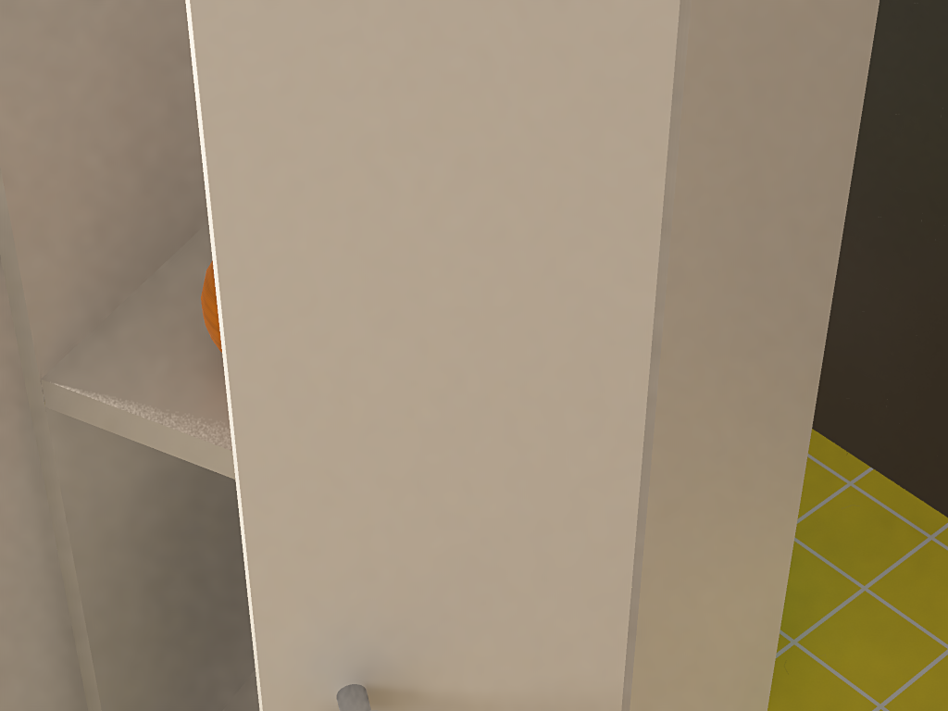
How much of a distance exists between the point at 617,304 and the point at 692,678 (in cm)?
26.2

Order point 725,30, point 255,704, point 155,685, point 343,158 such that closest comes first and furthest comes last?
point 343,158 → point 725,30 → point 155,685 → point 255,704

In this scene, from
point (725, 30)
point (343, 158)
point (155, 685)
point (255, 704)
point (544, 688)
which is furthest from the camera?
point (255, 704)

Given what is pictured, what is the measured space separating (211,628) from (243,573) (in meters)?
0.032

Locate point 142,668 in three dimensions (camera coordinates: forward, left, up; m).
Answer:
(0.880, 0.152, -0.143)

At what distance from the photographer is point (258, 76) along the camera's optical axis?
18.48 inches

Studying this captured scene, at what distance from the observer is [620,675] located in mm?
650

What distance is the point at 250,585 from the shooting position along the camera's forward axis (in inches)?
22.86

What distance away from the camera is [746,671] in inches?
34.03

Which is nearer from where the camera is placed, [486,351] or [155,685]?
[486,351]

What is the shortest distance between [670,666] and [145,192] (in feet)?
0.902

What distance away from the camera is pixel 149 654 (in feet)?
2.893

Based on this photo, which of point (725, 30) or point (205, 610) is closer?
point (725, 30)

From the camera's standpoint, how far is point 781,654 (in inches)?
40.22

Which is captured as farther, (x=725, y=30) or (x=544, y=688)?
(x=544, y=688)

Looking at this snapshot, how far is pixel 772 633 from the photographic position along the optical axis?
0.895 metres

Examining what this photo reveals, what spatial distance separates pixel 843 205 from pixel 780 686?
0.348 metres

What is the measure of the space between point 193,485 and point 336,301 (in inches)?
14.56

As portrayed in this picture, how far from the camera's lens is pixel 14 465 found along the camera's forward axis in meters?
0.715

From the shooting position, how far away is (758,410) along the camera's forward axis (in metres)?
0.720

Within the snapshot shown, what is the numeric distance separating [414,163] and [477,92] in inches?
1.00

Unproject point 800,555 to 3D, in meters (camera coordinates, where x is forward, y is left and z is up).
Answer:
(1.078, -0.183, -0.112)

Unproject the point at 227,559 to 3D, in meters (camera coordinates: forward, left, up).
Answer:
(0.925, 0.119, -0.098)
